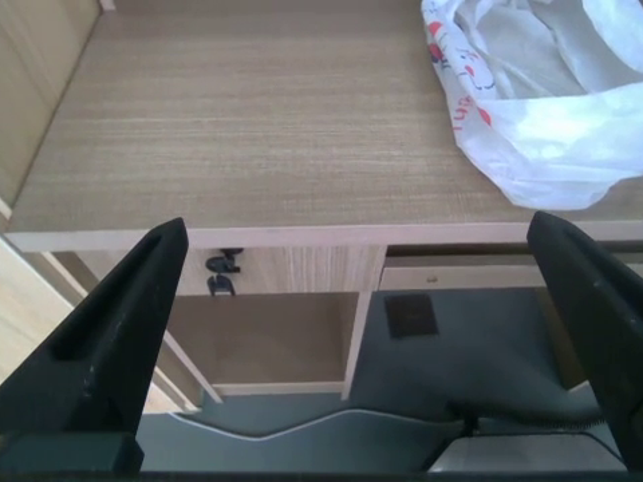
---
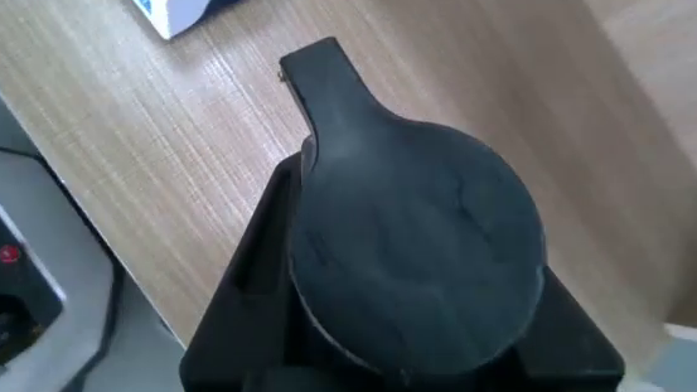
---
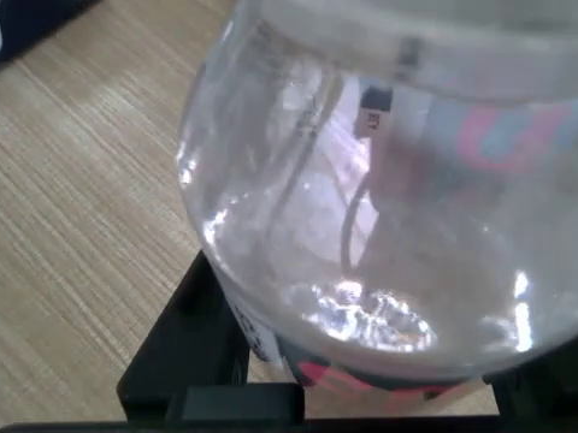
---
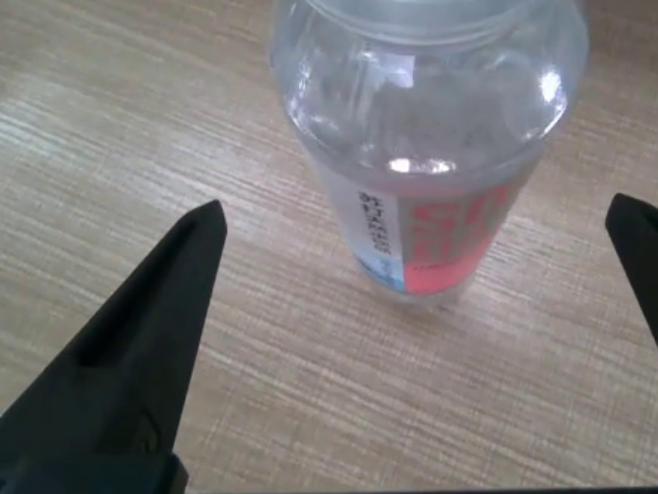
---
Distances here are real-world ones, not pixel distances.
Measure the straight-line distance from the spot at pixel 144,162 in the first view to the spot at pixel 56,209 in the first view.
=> 3.2in
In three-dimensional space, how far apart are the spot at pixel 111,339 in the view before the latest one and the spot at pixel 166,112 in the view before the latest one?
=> 5.4in
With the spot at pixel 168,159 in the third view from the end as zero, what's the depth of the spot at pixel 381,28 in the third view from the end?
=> 2.4in
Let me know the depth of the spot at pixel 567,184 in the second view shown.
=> 14.7in
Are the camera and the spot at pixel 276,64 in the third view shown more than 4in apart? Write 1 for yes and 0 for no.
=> 1
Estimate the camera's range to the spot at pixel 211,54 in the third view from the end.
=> 11.5in
